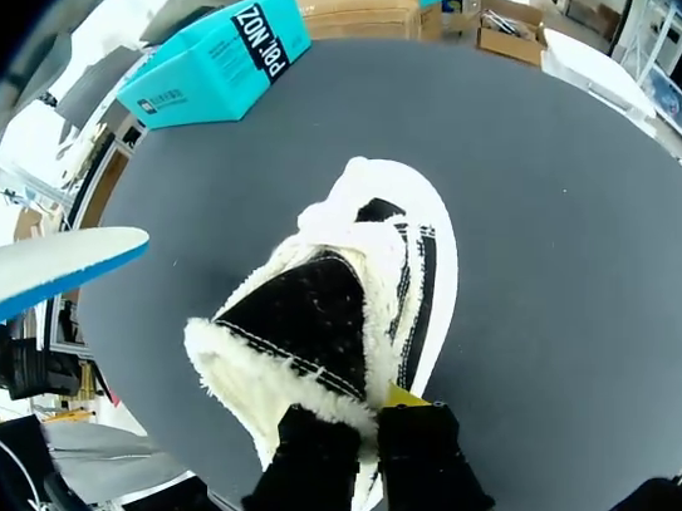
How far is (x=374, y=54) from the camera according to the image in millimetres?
325

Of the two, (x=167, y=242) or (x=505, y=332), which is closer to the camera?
(x=505, y=332)

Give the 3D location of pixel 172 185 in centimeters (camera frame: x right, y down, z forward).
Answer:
(-25.6, -11.0, 33.2)

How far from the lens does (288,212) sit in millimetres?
253

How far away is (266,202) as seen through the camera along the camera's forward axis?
26.4 centimetres

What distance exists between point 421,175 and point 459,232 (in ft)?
0.219

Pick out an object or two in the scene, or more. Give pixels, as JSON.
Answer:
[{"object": "shoe", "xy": [361, 296]}]

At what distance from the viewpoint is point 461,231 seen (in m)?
0.205

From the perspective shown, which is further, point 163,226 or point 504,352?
point 163,226

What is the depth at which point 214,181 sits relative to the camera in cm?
30.2

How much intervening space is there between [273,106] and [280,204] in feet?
0.591

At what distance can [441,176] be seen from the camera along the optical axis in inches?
8.91

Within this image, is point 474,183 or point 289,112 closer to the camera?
point 474,183

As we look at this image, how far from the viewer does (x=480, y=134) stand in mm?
232

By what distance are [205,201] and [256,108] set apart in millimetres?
161

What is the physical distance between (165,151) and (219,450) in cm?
47.6

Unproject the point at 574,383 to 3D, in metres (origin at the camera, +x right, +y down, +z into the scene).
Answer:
(0.193, 0.104, 0.135)

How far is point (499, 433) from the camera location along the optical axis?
0.468 ft
